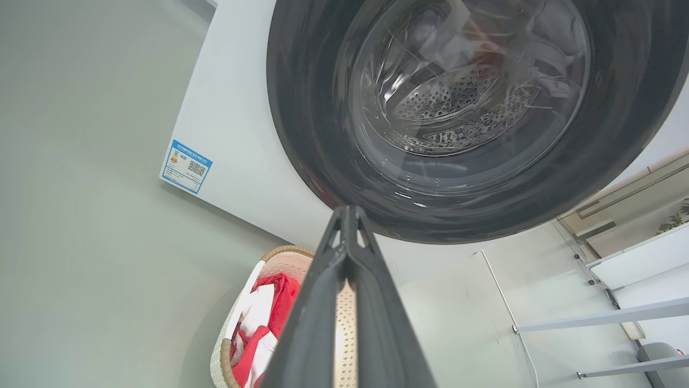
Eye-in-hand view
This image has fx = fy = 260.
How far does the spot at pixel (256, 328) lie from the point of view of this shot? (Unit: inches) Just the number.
14.8

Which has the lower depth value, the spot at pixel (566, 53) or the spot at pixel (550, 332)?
spot at pixel (566, 53)

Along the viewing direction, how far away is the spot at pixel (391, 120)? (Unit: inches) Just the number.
15.7

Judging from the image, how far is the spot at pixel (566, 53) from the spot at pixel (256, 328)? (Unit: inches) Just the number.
20.8

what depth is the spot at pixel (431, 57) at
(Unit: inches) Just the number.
13.1

